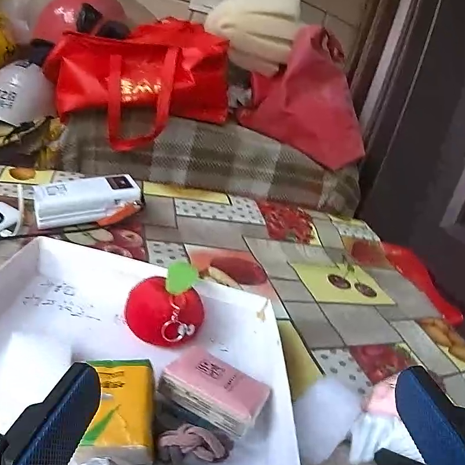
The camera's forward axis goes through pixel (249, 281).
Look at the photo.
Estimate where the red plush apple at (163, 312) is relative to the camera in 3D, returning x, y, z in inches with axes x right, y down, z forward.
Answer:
(-2.8, 1.3, 11.4)
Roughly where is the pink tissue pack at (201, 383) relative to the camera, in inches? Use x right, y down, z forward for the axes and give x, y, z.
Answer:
(-1.3, 3.1, 9.6)
